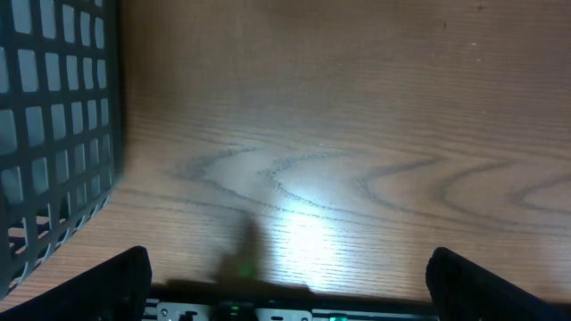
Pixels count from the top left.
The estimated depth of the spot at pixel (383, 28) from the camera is 306 millimetres.
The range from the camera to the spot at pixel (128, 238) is 371 millimetres.
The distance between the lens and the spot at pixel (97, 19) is 261 millimetres.
